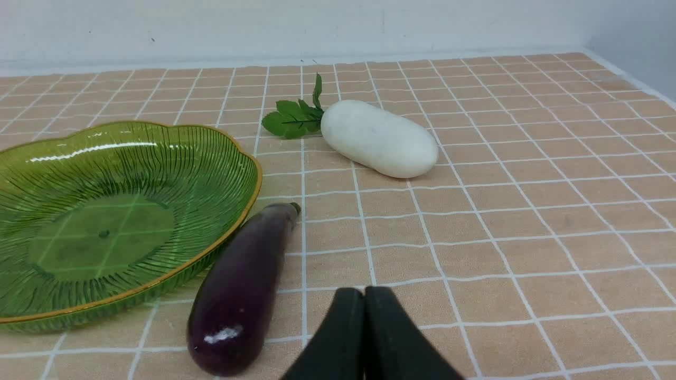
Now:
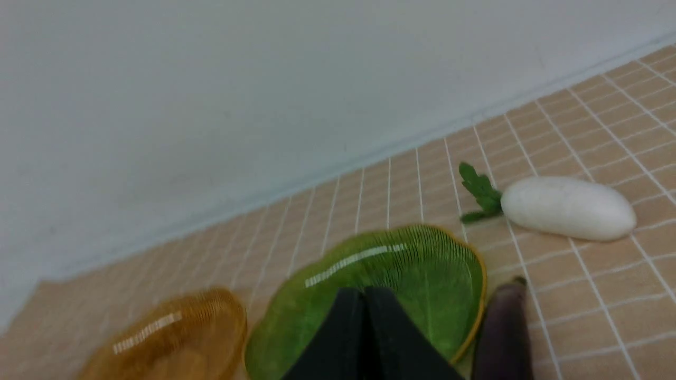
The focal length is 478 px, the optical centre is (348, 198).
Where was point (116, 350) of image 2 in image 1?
out of view
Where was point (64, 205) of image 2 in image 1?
out of view
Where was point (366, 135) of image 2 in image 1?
hidden
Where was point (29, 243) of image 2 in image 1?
out of view
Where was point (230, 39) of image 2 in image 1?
out of view
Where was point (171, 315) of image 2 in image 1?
out of view
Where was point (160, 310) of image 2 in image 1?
out of view
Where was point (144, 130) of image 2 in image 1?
out of view
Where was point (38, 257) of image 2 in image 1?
out of view
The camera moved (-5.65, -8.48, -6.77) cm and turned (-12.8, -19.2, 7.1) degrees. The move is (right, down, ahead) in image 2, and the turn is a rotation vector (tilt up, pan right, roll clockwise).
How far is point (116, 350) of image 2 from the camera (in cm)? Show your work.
Match in image 1: out of view, so can't triangulate
Depth ≈ 46.8 cm
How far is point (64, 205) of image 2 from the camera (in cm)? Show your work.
Match in image 1: out of view, so can't triangulate
Depth ≈ 69.6 cm
